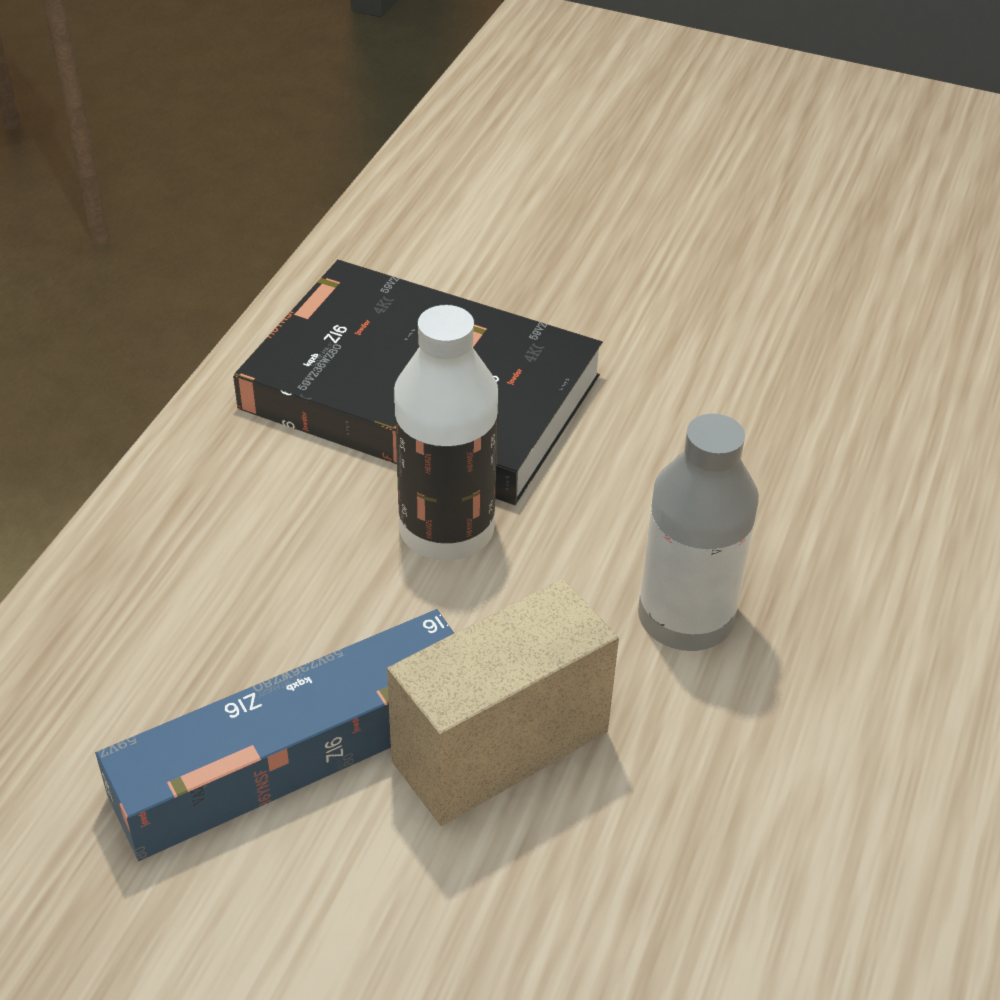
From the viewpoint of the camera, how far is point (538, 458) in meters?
0.985

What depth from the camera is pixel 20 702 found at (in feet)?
2.789

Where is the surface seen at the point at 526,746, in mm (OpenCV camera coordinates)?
(14, 127, 800)

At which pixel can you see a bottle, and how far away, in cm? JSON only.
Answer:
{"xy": [446, 440], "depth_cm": 86.0}

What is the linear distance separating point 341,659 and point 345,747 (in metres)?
0.047

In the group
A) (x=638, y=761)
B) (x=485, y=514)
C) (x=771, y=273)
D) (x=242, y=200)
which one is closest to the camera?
(x=638, y=761)

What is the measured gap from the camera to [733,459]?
2.623 ft

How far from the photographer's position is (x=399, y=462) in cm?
89.6

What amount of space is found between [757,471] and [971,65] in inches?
20.72

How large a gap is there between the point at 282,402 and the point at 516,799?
0.321m

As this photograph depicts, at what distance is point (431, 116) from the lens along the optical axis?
1.273 m

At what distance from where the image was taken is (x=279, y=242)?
2.426 meters

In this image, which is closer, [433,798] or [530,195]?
[433,798]

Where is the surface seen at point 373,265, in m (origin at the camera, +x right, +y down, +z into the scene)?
(-0.092, -0.170, 1.131)

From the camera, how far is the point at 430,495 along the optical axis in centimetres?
89.2

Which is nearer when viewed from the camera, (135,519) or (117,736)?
(117,736)

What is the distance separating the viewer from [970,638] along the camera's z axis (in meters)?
0.896

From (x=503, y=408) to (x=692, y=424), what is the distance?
0.201m
